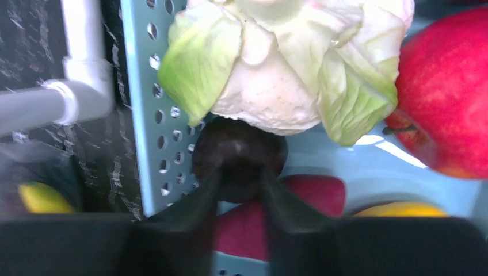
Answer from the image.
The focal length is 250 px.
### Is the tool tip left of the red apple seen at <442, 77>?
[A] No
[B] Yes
B

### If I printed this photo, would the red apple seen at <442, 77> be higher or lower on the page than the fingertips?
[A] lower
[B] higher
B

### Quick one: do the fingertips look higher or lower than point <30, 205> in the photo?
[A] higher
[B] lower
A

